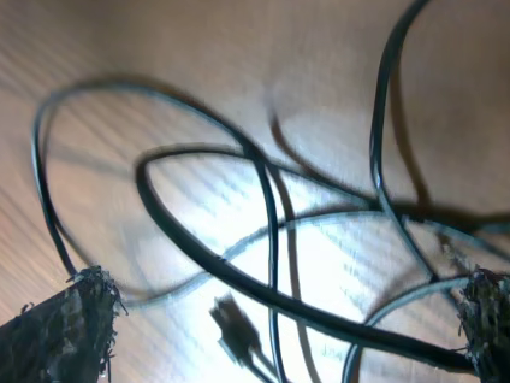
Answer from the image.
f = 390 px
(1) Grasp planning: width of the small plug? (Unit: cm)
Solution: around 1.9 cm
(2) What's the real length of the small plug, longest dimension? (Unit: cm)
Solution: around 3.6 cm
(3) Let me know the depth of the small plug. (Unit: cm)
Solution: around 21.3 cm
